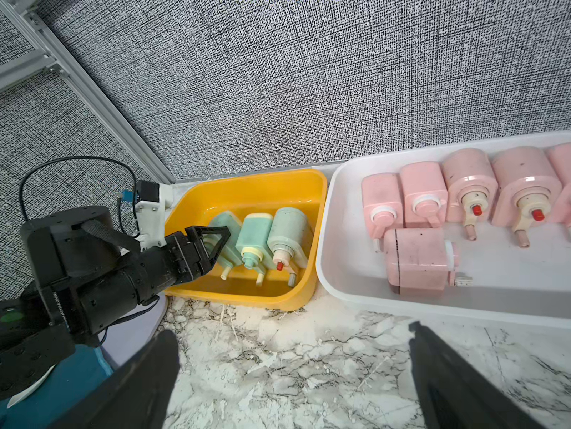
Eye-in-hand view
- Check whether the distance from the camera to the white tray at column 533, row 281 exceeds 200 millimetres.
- yes
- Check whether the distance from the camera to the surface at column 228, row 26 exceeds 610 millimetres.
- no
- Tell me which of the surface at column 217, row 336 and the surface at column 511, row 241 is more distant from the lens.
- the surface at column 217, row 336
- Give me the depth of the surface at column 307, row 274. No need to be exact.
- around 322 millimetres
